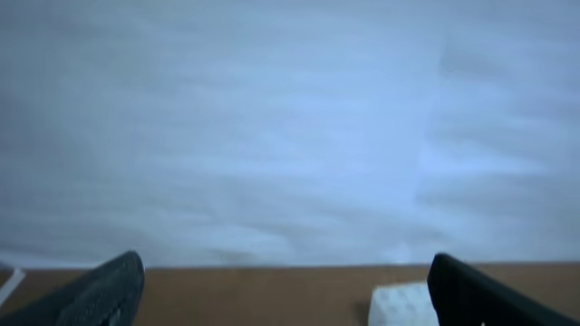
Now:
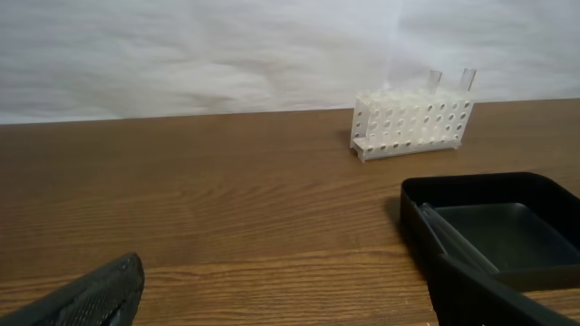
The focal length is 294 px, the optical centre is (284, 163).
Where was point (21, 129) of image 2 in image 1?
[55, 279]
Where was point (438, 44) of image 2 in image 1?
[451, 213]
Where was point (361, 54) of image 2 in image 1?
[376, 221]
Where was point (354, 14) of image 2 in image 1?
[370, 189]
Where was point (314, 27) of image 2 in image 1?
[332, 199]
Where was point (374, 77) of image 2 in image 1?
[390, 239]
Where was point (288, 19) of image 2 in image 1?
[308, 192]
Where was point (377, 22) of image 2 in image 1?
[391, 195]
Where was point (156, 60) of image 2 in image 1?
[185, 221]
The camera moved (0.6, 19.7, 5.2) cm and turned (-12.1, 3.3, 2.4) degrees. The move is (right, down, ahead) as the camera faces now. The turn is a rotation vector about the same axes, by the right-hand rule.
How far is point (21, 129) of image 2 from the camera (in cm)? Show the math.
Same point in image 1: (55, 279)
Lens distortion: small
Without the rotation = (55, 279) rotated by (12.1, -3.3, -2.4) degrees = (46, 225)
Disparity in y = 225 - 129 = 96 px
Pixels from centre = 225 - 163 = 62 px
Depth = (focal length * move down - pixels from centre * move ahead) / disparity = (294 * 19.7 - 62 * 5.2) / 96 = (5791.8 - 322.4) / 96 = 5469.4 / 96 = 57.0 cm
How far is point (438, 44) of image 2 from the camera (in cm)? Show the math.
Same point in image 1: (451, 213)
Lens distortion: small
Without the rotation = (451, 213) rotated by (12.1, -3.3, -2.4) degrees = (428, 143)
Disparity in y = 143 - 44 = 99 px
Pixels from centre = 143 - 163 = -20 px
Depth = (focal length * move down - pixels from centre * move ahead) / disparity = (294 * 19.7 - (-20) * 5.2) / 99 = (5791.8 - (-104)) / 99 = 5895.8 / 99 = 59.6 cm
